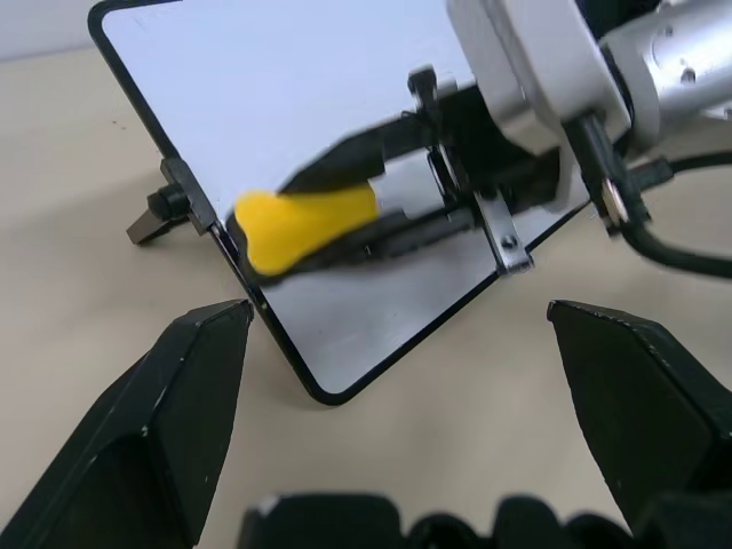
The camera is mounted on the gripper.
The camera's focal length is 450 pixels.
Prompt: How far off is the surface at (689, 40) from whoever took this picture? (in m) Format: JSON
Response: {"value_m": 0.14}

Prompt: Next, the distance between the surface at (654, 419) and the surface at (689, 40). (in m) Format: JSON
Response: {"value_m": 0.13}

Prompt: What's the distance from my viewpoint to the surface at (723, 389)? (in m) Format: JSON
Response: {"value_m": 0.06}

